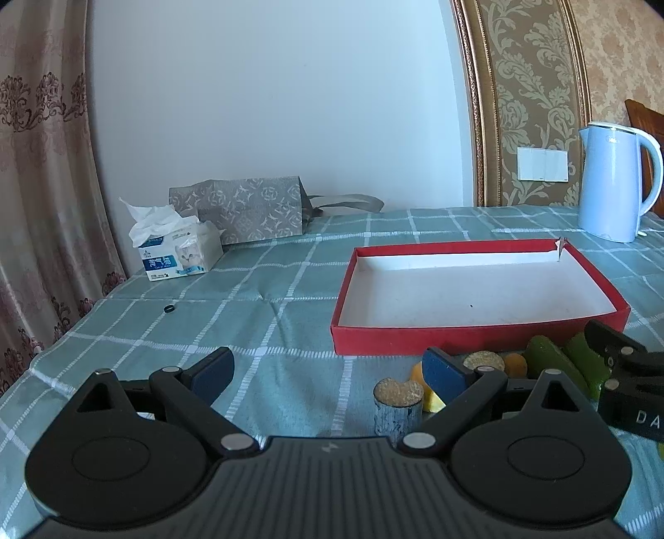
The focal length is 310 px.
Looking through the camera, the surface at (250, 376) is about 0.27 meters away.
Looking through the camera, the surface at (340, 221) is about 0.67 meters away.
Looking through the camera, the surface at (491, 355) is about 0.20 meters away.
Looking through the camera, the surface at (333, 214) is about 0.74 meters away.
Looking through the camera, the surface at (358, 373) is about 0.26 meters away.
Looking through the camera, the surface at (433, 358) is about 0.13 meters away.
